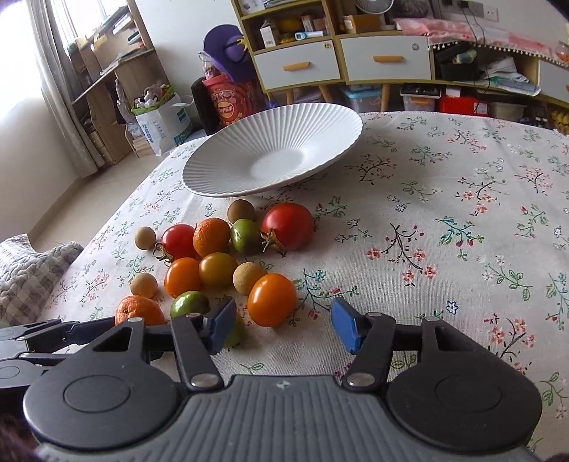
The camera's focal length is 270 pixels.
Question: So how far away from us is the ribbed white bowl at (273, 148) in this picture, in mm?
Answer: Estimated at 325 mm.

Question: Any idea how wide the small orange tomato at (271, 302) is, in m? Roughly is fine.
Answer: 0.03 m

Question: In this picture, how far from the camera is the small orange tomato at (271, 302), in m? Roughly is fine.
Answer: That's 0.16 m.

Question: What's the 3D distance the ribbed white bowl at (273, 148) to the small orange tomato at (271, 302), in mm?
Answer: Around 229 mm, point to point.

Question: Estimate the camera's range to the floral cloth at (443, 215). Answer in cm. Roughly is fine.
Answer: Estimated at 19 cm.

